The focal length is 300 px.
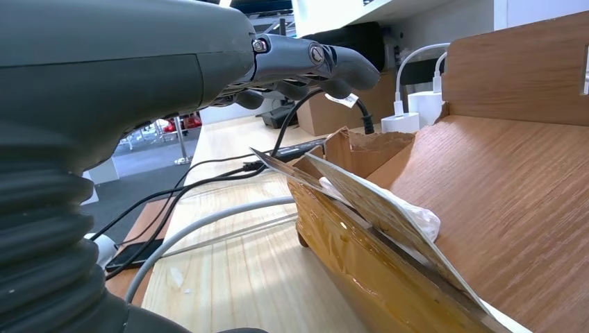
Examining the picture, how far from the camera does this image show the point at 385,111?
2.192 feet

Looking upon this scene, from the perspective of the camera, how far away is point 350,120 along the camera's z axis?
2.339ft

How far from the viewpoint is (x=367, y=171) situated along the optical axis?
23.8 cm

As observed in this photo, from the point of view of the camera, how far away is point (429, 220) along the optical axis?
0.149 meters
